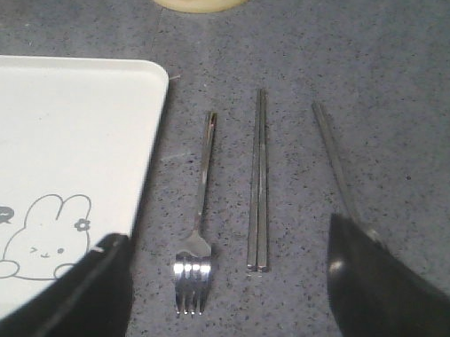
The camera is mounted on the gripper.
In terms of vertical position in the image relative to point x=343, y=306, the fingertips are further up.
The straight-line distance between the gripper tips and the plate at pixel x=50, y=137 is 0.315 m.
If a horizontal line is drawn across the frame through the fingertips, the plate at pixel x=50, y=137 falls above it.
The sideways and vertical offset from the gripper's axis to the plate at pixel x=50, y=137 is 0.158 m left and 0.061 m down.
